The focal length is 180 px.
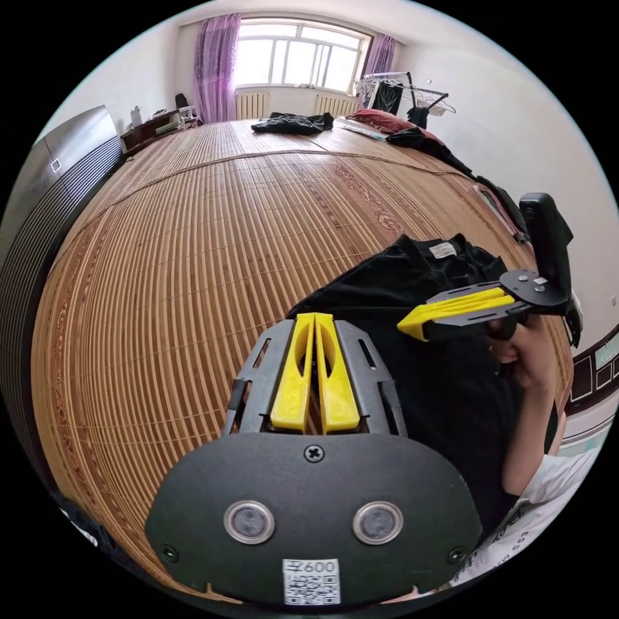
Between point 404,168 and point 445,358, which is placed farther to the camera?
point 404,168

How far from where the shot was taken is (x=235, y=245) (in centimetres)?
26.7

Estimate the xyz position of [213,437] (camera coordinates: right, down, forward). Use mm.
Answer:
(-110, 136, 156)

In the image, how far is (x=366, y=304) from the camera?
253 mm

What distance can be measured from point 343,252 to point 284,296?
5.23 inches

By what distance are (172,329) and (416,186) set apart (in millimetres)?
784

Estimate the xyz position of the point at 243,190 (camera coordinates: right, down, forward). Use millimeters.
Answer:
(-156, -276, 332)

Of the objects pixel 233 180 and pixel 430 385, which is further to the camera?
pixel 233 180

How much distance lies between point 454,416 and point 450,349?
0.109 m

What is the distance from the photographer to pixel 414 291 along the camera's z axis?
279 millimetres

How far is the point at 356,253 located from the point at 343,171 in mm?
343

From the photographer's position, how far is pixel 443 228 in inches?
15.58

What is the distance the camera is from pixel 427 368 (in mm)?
225

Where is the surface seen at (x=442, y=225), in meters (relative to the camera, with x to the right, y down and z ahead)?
(0.366, -0.253, 0.401)

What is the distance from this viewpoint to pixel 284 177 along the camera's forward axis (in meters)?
0.373

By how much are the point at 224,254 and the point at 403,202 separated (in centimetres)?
46.7

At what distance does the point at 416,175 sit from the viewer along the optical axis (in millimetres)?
540

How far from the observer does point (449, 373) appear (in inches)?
8.87

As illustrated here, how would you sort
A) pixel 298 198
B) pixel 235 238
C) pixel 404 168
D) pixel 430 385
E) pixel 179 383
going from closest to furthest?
pixel 179 383
pixel 430 385
pixel 235 238
pixel 298 198
pixel 404 168

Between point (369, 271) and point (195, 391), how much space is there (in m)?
0.297

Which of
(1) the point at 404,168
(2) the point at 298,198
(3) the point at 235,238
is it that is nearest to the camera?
(3) the point at 235,238

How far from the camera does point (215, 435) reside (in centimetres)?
16.0

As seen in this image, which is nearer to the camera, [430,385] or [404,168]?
[430,385]
